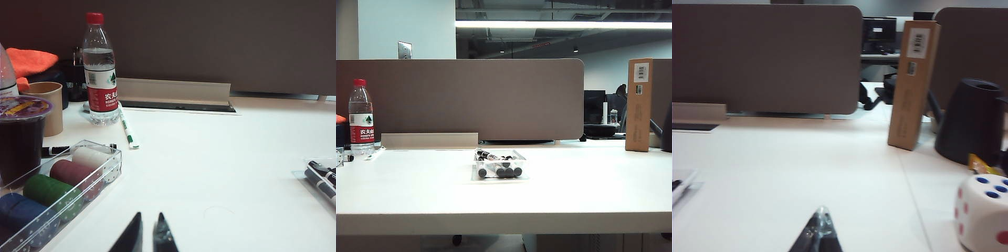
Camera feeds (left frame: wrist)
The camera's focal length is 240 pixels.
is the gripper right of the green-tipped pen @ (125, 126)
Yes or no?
yes

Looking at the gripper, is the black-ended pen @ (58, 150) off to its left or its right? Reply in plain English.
That's left.

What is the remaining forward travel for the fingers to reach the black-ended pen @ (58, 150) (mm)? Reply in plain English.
Roughly 276 mm.

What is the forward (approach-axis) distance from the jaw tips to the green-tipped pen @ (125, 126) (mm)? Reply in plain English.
391 mm from the fingertips.

